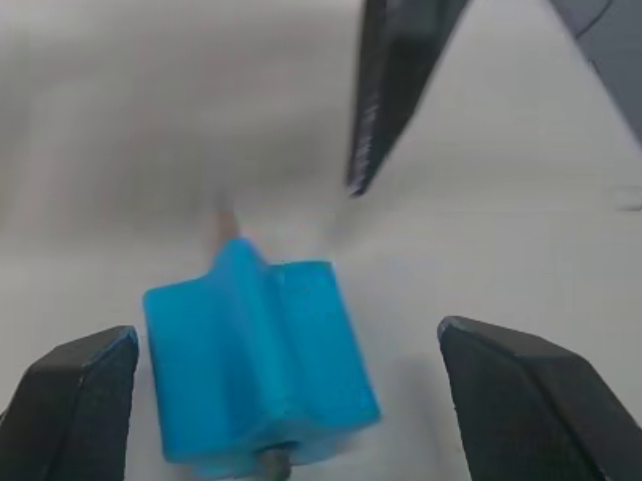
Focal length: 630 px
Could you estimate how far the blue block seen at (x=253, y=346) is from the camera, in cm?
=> Around 9.2 centimeters.
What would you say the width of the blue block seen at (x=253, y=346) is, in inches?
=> roughly 1.3 inches
